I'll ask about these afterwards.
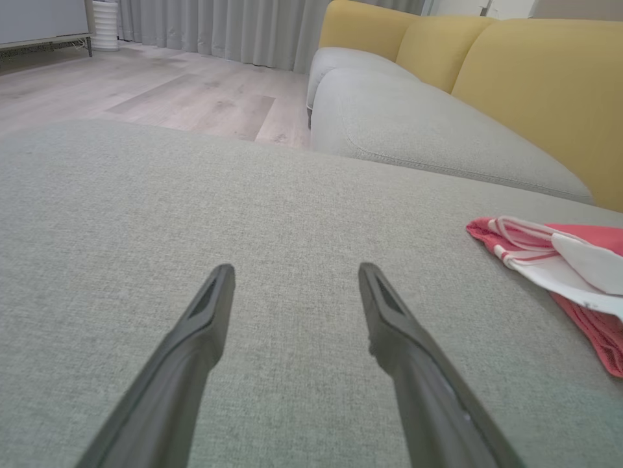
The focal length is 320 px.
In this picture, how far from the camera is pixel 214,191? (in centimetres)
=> 27.3 cm
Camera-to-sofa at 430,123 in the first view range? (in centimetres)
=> 75.5 cm
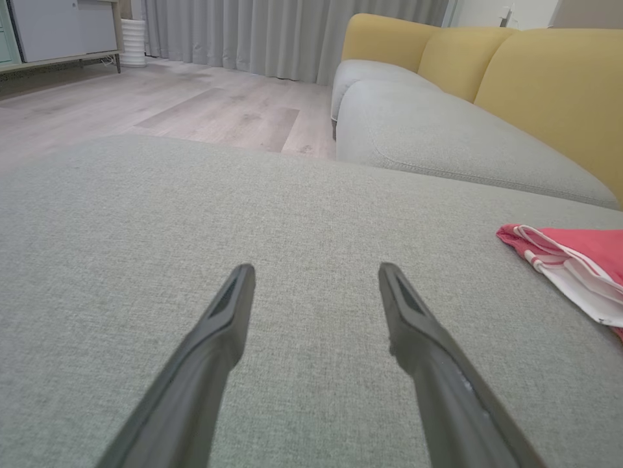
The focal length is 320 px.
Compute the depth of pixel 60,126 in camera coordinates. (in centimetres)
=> 142.8 cm
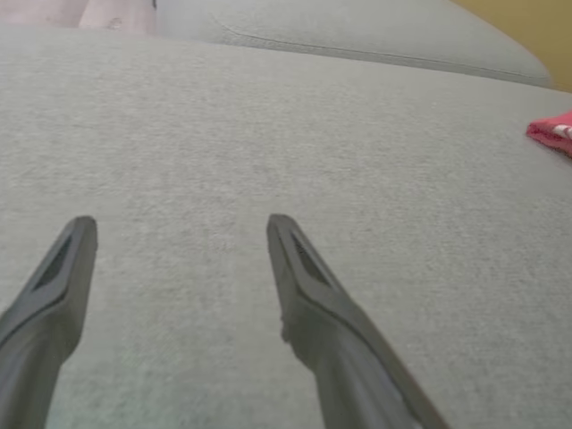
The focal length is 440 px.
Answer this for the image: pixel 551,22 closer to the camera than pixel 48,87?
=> no
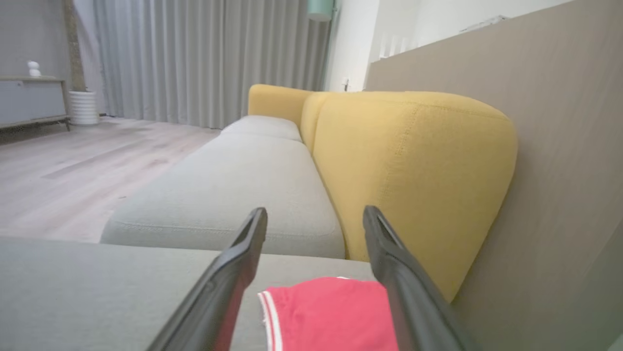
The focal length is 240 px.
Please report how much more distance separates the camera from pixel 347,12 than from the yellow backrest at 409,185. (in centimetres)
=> 184.8 cm
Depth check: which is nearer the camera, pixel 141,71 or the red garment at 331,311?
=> the red garment at 331,311
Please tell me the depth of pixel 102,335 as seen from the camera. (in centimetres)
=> 22.7 cm
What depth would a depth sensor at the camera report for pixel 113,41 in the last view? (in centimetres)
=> 290.2 cm
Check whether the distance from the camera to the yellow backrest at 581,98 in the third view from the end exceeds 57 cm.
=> yes
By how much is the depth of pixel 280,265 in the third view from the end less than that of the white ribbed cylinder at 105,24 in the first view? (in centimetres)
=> 231.1 cm
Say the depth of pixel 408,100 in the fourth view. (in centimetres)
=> 51.3 cm
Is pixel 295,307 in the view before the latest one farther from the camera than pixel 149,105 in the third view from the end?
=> no
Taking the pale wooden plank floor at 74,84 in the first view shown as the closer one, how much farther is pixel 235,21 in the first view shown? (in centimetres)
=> 145.5 cm
